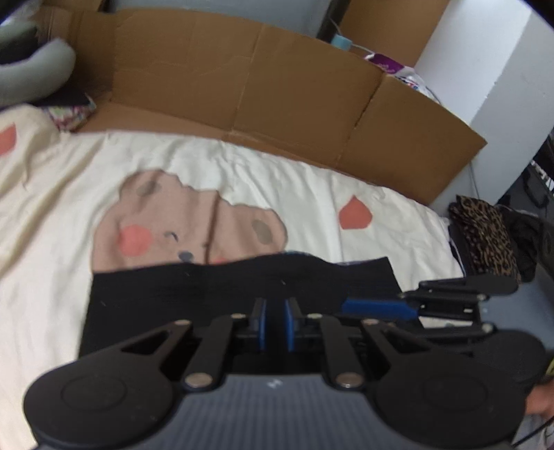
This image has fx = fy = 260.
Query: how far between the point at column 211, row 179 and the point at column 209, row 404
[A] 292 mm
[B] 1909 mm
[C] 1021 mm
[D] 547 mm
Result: A
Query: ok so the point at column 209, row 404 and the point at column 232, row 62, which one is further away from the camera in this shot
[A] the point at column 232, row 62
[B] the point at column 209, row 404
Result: A
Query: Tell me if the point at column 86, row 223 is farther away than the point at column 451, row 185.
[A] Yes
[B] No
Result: B
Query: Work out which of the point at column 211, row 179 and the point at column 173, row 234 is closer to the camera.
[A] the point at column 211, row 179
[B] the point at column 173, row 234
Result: B
